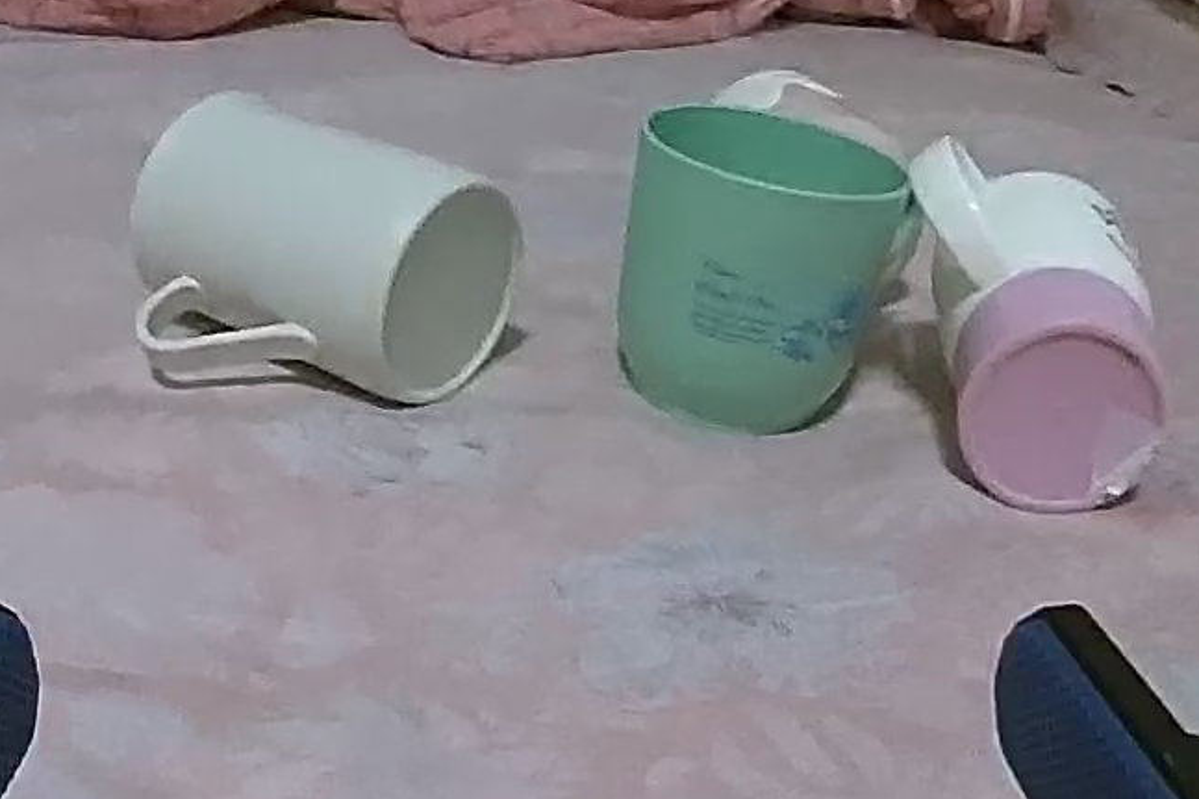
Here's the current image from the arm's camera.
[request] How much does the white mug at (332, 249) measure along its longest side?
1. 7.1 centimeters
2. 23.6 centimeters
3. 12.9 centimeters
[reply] 3
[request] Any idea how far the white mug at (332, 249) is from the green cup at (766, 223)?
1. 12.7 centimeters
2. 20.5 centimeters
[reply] 1
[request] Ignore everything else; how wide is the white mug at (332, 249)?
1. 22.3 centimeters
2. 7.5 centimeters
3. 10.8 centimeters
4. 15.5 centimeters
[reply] 2
